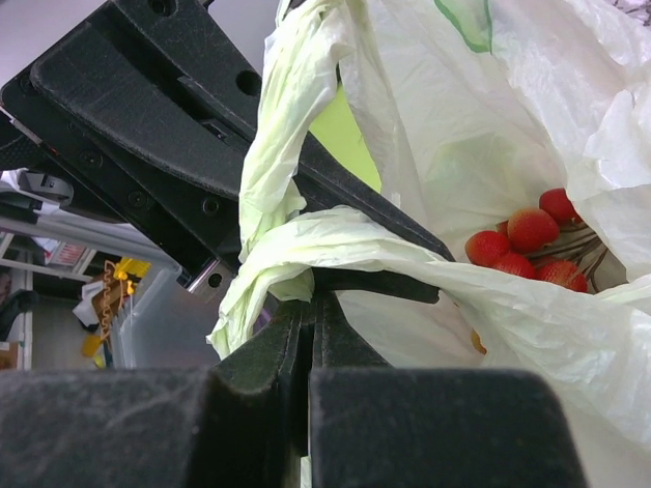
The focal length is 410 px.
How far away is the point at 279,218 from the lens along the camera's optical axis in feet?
0.398

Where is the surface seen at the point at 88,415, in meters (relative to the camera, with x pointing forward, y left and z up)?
(0.032, 0.019, -0.013)

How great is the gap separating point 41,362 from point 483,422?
258.3 cm

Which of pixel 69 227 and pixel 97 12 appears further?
pixel 69 227

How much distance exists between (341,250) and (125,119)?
0.069 meters

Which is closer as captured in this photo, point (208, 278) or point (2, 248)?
point (208, 278)

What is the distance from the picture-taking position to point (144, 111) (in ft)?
0.371

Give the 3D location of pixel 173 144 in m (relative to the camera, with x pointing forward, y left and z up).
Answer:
(0.115, 0.043, 0.028)

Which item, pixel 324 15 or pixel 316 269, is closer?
pixel 324 15

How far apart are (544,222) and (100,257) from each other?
244.7cm

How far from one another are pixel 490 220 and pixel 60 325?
2591 mm

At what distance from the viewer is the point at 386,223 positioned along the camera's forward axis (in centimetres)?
12.0

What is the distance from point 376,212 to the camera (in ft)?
0.391

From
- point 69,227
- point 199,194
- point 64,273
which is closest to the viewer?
point 199,194

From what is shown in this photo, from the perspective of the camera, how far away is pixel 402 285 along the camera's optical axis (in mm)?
131

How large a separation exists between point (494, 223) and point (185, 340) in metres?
0.585

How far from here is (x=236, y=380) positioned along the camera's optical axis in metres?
0.070

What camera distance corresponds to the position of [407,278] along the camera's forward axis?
0.130 meters

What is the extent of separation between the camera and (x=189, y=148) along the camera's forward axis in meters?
0.116

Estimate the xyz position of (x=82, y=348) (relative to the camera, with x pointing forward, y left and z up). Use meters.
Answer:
(2.301, 1.379, -0.594)

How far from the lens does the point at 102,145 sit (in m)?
0.122

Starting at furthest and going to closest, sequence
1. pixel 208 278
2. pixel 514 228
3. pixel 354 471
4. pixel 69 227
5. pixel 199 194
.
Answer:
pixel 69 227
pixel 514 228
pixel 208 278
pixel 199 194
pixel 354 471
